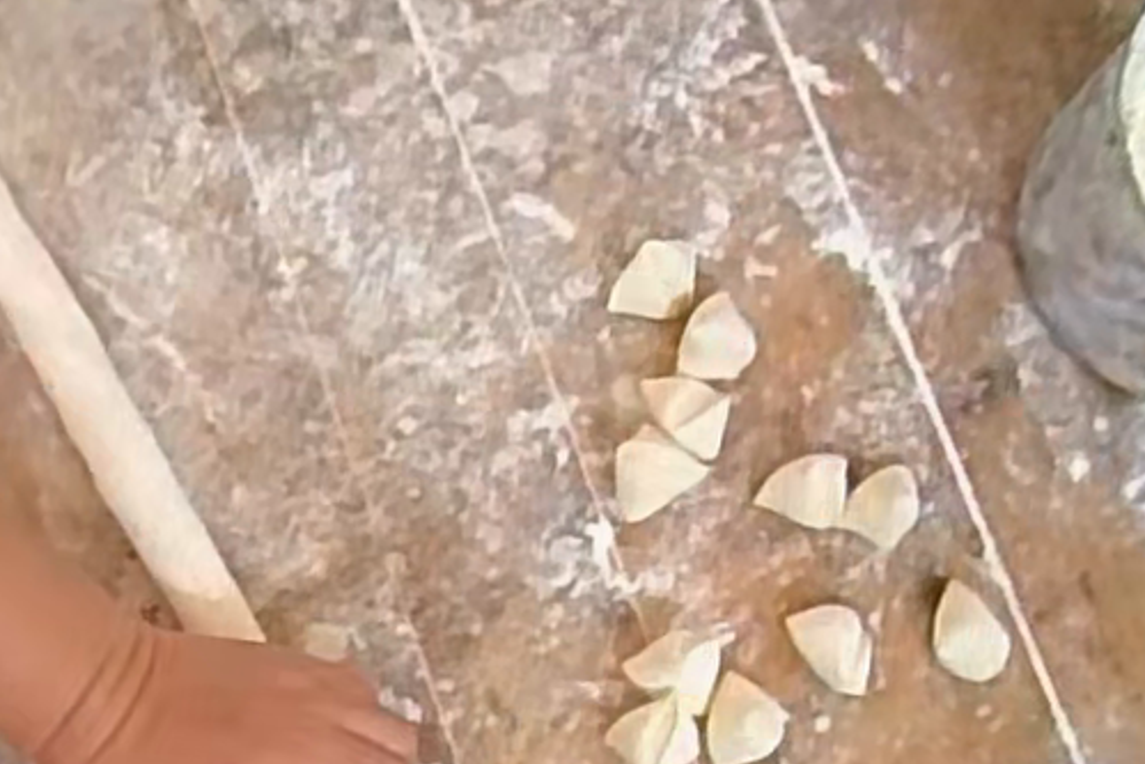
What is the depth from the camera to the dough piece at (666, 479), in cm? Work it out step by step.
Edges: (622, 521), (707, 463)
Physical size across the view ≈ 3.8 cm
Apparent size = √((707 − 622)² + (521 − 463)²) = 103 px
Focal length ≈ 1450 px
Distance from the camera = focal length × physical size / apparent size = 1450 × 3.8 / 103 = 53.5 cm
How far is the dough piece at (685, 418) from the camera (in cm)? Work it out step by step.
Edges: (640, 384), (724, 434)
Physical size across the view ≈ 3.6 cm
Apparent size = √((724 − 640)² + (434 − 384)²) = 98 px
Distance from the camera = focal length × physical size / apparent size = 1450 × 3.6 / 98 = 53.3 cm
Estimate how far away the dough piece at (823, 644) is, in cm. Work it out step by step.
Edges: (835, 603), (835, 692)
Physical size across the view ≈ 3.2 cm
Apparent size = 692 − 603 = 89 px
Distance from the camera = focal length × physical size / apparent size = 1450 × 3.2 / 89 = 52.1 cm
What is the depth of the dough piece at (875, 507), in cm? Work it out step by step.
Edges: (906, 466), (864, 540)
Physical size across the view ≈ 3.1 cm
Apparent size = √((906 − 864)² + (540 − 466)²) = 85 px
Distance from the camera = focal length × physical size / apparent size = 1450 × 3.1 / 85 = 52.9 cm
